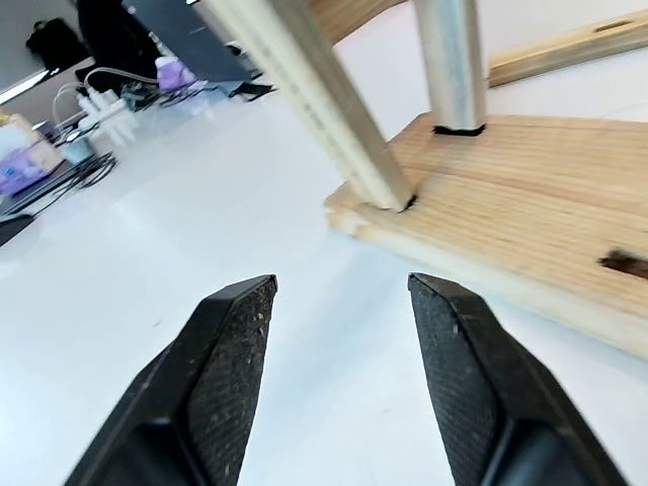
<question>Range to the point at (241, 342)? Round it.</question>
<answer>~7 cm</answer>
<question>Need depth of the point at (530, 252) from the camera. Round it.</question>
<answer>~14 cm</answer>
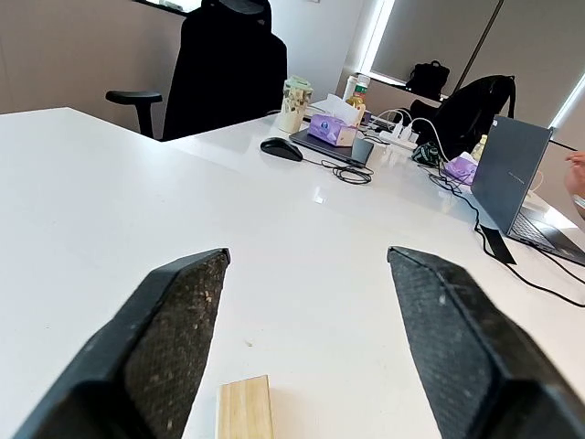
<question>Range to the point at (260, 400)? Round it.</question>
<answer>~18 cm</answer>
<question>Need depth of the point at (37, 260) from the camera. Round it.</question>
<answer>~25 cm</answer>
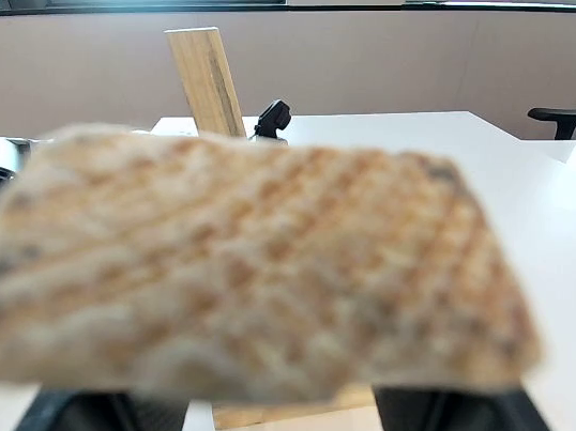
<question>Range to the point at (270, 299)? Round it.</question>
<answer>~5 cm</answer>
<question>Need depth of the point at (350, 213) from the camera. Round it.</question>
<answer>~6 cm</answer>
